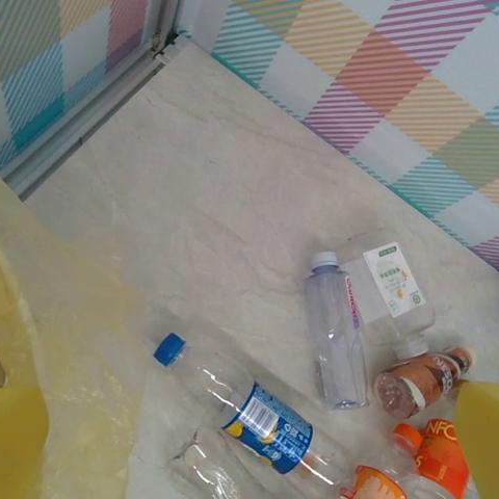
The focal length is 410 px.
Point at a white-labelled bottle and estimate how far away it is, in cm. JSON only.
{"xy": [388, 286], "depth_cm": 50.4}
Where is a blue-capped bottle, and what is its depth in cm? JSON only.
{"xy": [253, 416], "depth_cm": 38.2}
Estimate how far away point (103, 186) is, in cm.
47.1
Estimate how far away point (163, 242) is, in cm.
47.4
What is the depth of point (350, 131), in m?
0.61
